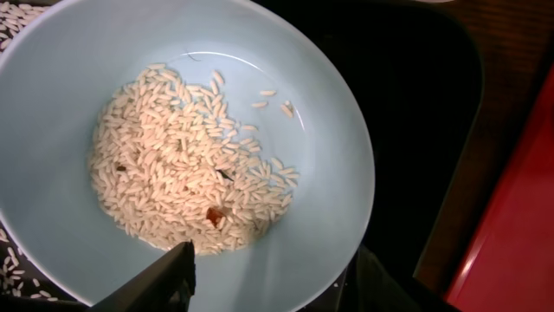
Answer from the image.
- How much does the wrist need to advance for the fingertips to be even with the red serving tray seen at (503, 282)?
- 4.0 centimetres
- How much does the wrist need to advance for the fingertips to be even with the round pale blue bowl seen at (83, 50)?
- 2.9 centimetres
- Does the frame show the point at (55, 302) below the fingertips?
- Yes
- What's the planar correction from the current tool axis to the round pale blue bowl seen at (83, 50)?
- Left by 6.4 centimetres, then up by 6.3 centimetres
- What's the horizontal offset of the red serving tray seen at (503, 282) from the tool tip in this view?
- Right by 12.8 centimetres
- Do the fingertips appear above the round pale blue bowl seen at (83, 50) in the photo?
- No
